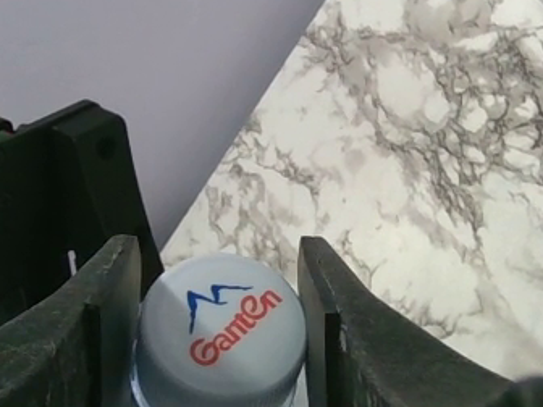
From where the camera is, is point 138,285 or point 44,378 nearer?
point 44,378

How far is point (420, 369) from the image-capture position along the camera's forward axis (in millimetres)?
80

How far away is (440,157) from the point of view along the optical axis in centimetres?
57.0

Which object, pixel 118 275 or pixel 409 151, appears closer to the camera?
pixel 118 275

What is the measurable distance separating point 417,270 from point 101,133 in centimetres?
37.9

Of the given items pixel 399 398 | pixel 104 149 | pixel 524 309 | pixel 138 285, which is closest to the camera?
pixel 399 398

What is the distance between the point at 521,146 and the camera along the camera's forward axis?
20.24 inches

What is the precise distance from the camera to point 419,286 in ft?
1.774

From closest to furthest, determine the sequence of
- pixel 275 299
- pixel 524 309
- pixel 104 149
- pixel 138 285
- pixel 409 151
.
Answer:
pixel 275 299 → pixel 138 285 → pixel 104 149 → pixel 524 309 → pixel 409 151

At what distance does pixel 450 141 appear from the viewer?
568 millimetres

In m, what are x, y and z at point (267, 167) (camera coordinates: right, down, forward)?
(-0.005, -0.040, 0.749)

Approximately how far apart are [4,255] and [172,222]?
675 millimetres

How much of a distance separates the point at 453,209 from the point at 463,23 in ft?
0.569

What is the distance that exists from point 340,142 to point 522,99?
0.191 metres

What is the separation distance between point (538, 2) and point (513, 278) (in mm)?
225

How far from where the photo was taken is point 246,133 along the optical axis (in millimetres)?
804

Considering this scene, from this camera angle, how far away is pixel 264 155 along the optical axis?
2.496 feet

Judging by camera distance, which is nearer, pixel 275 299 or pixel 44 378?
pixel 44 378

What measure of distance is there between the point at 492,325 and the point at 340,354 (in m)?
0.412

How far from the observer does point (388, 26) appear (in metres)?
0.677

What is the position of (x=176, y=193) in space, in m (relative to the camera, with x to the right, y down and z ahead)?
(-0.118, -0.014, 0.872)

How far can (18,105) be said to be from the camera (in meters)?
0.746

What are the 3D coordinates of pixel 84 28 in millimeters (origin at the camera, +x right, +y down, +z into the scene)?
(-200, -188, 735)
